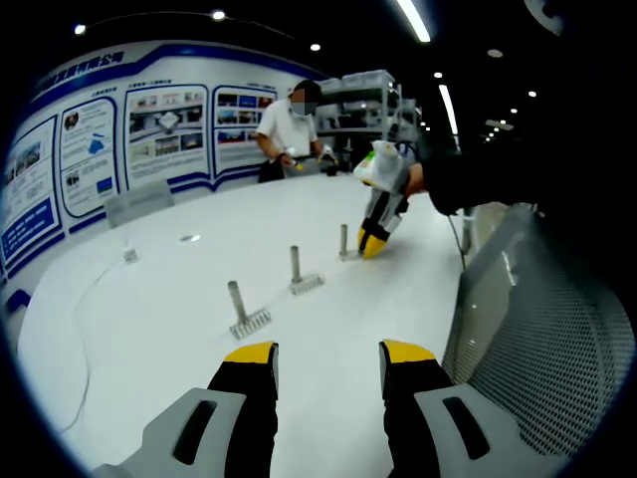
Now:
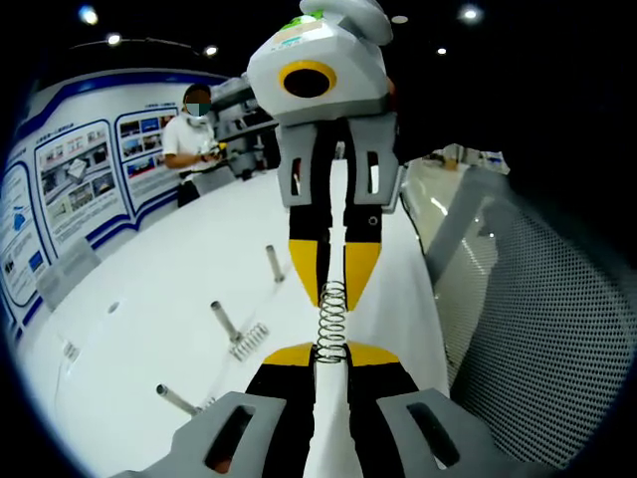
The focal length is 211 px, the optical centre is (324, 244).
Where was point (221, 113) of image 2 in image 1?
[318, 108]
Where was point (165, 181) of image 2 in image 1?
[252, 156]
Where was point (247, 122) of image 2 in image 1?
[341, 124]
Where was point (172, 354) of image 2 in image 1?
[238, 278]
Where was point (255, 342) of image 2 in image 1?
[311, 287]
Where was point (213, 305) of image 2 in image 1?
[292, 247]
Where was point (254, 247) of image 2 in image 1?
[328, 228]
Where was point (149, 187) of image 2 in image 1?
[235, 157]
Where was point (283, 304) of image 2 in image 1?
[341, 270]
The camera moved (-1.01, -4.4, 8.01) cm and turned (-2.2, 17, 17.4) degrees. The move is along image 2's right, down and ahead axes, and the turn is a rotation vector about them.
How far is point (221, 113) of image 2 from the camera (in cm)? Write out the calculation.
Match in image 1: (318, 108)
Lens distortion: too large to triangulate
Depth by eye ≈ 239.1 cm
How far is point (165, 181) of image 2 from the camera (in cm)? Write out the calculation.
Match in image 1: (252, 156)
Lens distortion: too large to triangulate
Depth by eye ≈ 180.6 cm
